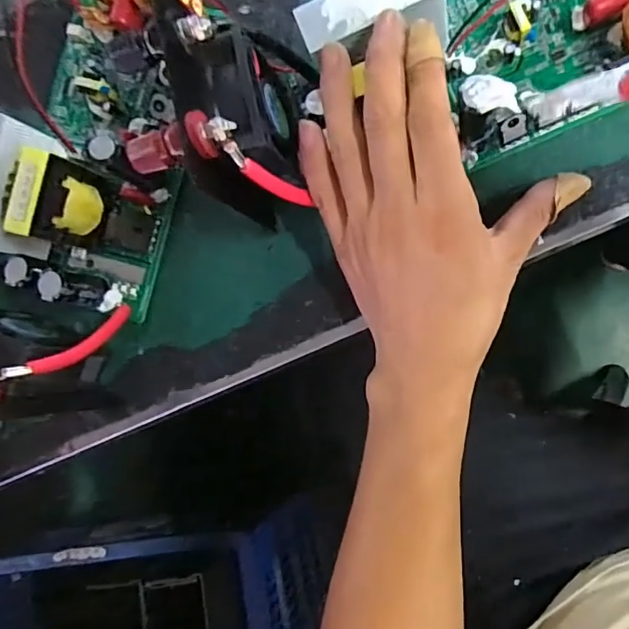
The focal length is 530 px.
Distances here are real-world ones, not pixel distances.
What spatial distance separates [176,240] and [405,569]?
0.746 feet

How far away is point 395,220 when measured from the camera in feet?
0.78

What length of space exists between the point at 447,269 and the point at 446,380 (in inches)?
2.19

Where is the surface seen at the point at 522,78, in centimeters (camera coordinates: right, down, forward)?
(11.4, -12.9, 27.1)

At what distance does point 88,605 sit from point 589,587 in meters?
0.91

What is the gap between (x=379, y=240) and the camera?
0.809 feet

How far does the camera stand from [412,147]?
23.0 cm

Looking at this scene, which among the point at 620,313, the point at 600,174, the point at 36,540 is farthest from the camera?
the point at 36,540

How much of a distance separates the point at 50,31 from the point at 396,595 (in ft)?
1.32

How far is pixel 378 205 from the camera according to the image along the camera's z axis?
9.58 inches

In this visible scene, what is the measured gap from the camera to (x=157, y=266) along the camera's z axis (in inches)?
13.16

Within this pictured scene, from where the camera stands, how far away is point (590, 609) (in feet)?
1.03

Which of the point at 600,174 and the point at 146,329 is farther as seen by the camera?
the point at 146,329

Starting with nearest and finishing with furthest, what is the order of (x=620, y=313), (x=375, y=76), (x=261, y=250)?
(x=375, y=76) < (x=261, y=250) < (x=620, y=313)

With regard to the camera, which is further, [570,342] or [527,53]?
[570,342]

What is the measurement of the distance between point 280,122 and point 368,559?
0.23 metres

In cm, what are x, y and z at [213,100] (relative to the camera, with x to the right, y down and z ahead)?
(-4.3, -9.8, 25.4)

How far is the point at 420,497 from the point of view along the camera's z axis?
26.0cm

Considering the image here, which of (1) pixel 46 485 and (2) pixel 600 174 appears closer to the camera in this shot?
(2) pixel 600 174

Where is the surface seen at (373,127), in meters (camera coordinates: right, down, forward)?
(0.028, -0.083, 0.233)

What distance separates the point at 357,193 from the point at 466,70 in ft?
0.33

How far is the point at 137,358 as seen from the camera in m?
0.33

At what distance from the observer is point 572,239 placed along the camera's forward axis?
0.27m
